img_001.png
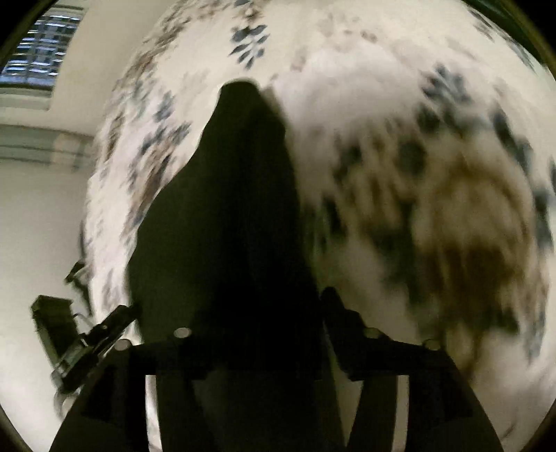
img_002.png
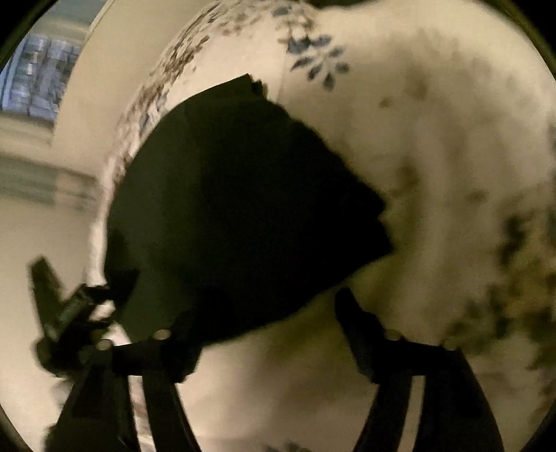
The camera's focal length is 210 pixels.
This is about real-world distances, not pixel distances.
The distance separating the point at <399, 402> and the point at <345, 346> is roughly 8.9 cm.
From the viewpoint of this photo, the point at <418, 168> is 12.2 cm away.
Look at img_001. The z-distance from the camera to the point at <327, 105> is 13.8 cm.
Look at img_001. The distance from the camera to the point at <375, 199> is 12.6 cm.
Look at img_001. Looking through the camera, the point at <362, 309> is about 12.9 cm away.
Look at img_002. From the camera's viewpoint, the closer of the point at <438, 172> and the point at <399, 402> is the point at <399, 402>.
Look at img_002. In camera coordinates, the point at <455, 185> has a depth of 10.5 cm.
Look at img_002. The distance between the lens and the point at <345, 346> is 13.0 cm.
